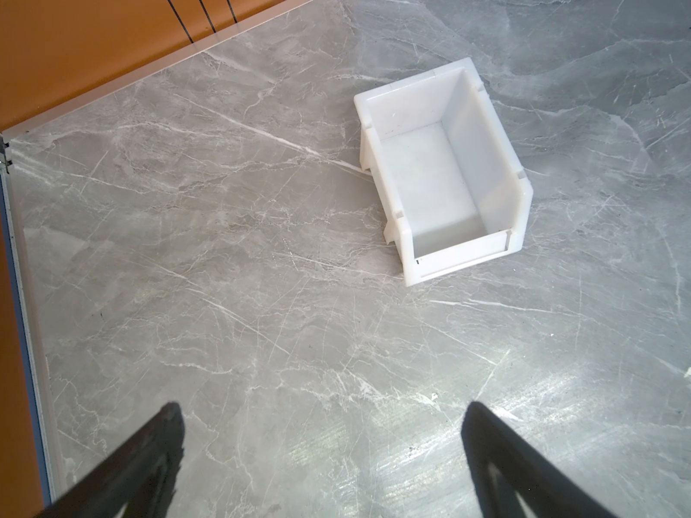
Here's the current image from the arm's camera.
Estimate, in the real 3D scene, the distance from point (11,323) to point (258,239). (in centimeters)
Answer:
33.8 cm
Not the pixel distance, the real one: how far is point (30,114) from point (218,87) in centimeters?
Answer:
29.2 cm
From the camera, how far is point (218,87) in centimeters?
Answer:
38.9 cm
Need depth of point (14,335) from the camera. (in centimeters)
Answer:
34.4 cm
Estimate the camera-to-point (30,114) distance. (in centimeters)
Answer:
39.9 cm
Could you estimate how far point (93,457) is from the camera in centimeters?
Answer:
30.5 cm
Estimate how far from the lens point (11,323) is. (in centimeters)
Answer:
34.7 cm
